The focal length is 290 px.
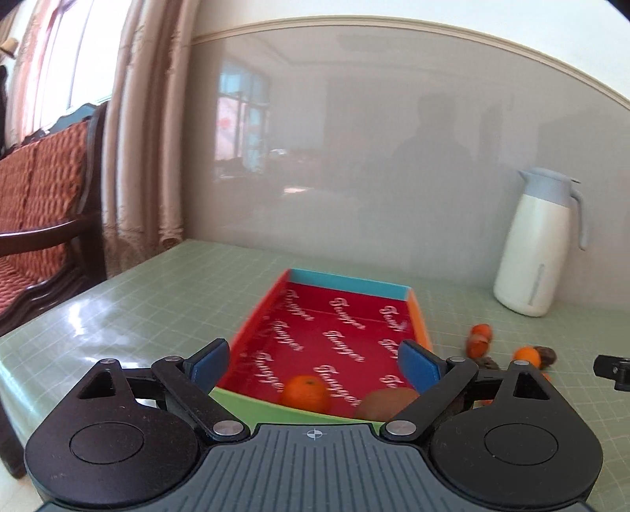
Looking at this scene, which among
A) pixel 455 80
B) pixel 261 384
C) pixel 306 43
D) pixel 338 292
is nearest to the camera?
pixel 261 384

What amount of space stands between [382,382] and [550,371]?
0.253 meters

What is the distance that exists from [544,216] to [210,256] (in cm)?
63.4

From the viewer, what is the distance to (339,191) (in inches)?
23.23

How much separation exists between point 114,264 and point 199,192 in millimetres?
284

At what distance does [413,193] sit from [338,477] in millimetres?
576

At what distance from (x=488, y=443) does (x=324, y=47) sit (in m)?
0.686

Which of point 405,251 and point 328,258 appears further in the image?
point 328,258

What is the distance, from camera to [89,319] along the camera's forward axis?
0.305m

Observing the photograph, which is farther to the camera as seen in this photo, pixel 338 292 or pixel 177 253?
pixel 177 253

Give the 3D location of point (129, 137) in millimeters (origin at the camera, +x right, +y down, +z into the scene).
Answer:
(-414, -302, 512)

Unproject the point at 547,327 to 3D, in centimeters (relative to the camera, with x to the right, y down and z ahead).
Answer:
(41.1, 9.8, 39.4)

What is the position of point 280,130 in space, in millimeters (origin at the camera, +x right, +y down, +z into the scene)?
(-73, -306, 579)

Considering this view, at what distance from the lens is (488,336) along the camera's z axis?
0.335 metres

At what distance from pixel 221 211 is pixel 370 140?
379 millimetres

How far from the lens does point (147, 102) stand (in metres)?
0.517

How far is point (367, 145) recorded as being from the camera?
1.791ft

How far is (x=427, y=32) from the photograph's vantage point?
1.398 feet

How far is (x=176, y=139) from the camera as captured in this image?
58.3 cm

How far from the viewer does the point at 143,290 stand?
402 mm

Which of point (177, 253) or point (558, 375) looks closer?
point (558, 375)

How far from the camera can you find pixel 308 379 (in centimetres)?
22.4

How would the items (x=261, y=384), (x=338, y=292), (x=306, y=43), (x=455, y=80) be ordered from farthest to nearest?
1. (x=306, y=43)
2. (x=455, y=80)
3. (x=338, y=292)
4. (x=261, y=384)
